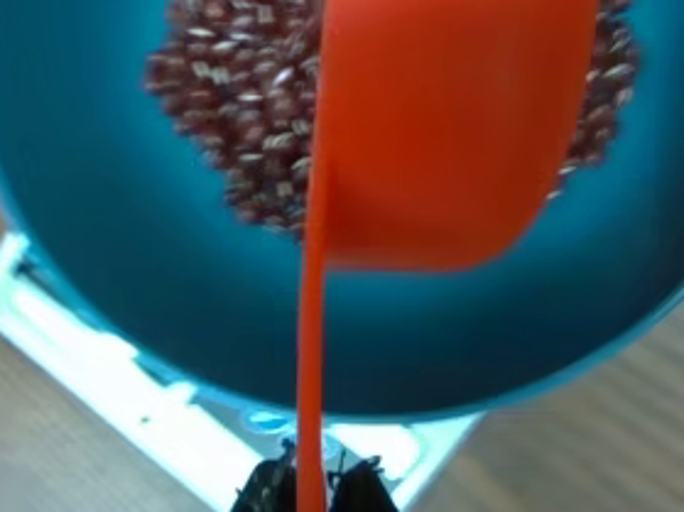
Compare point (x=675, y=91) with point (x=518, y=427): which one is closer to the camera?
point (x=675, y=91)
Compare point (x=648, y=297) with point (x=126, y=461): which one is closer to the camera?
point (x=648, y=297)
Compare point (x=302, y=42) with point (x=207, y=466): which one is closer to the camera?
point (x=302, y=42)
Any idea how far point (x=128, y=140) is from point (x=675, y=91) in inches? Round it.
5
Point (x=128, y=140) is how far from the camera in inches? Round it.
8
How far apart are point (x=207, y=466) and point (x=518, y=427) in real space, point to point in inches? Round it.
4
